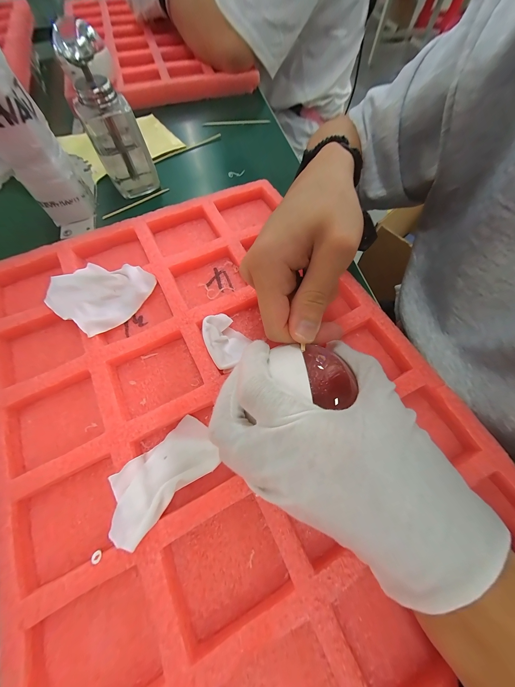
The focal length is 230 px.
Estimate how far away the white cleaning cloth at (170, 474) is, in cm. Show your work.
Edges: (208, 431), (109, 532)
Real size: about 10.0 cm
Apparent size = sqrt((208 - 109)^2 + (532 - 431)^2) = 141 px
Depth = focal length * real size / apparent size = 230 * 10.0 / 141 = 16.3 cm
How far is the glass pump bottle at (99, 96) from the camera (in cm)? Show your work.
Edges: (61, 18), (142, 196)
Real size: about 23.4 cm
Apparent size = sqrt((142 - 61)^2 + (196 - 18)^2) = 196 px
Depth = focal length * real size / apparent size = 230 * 23.4 / 196 = 27.5 cm
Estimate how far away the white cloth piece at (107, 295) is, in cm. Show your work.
Edges: (54, 313), (154, 276)
Real size: about 10.1 cm
Apparent size = sqrt((154 - 54)^2 + (313 - 276)^2) = 107 px
Depth = focal length * real size / apparent size = 230 * 10.1 / 107 = 21.7 cm
